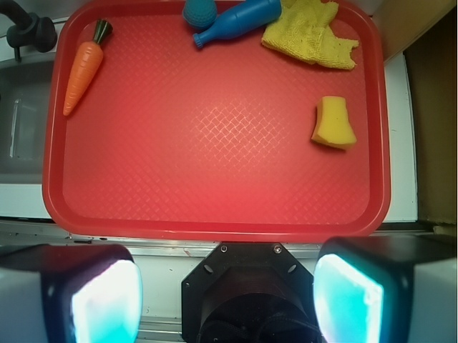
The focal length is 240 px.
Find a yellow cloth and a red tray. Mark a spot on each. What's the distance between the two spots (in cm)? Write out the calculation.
Yellow cloth: pixel (310, 34), depth ≈ 28.7 cm
Red tray: pixel (215, 229), depth ≈ 28.1 cm
Offset across the image ≈ 27.0 cm
Depth offset = 28.7 − 28.1 = 0.6 cm
Straight-line distance = √(offset across the image² + depth offset²) = √(27.0² + 0.6²) = 27.0 cm
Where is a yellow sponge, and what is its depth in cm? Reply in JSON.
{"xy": [333, 123], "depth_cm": 27.5}
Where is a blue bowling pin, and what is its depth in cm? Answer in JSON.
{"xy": [237, 20], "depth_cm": 28.0}
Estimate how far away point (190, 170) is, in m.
0.297
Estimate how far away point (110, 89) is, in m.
0.306
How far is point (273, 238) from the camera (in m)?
0.275
